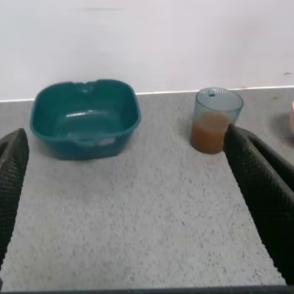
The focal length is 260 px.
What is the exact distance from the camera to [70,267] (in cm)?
35.7

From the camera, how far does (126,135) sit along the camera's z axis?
1.531 feet

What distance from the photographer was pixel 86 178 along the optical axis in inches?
19.00

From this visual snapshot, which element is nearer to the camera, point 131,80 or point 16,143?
point 16,143

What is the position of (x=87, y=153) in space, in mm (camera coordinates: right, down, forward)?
(-114, 12, 489)

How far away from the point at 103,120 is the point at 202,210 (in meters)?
0.30

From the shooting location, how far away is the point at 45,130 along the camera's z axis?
527mm

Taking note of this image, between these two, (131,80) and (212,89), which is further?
(131,80)

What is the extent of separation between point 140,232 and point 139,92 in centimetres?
41.5

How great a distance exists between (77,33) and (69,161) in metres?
0.31

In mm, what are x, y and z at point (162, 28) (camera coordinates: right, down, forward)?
(33, -275, 623)

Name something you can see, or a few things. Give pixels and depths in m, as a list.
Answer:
- tray (86, 118): 0.613 m

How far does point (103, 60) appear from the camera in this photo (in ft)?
2.12

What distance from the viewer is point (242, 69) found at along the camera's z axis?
0.72 metres

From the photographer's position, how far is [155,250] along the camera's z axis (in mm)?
390

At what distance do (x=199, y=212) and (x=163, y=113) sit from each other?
0.28m

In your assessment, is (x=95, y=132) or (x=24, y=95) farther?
(x=24, y=95)

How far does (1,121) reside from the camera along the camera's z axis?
0.60 metres
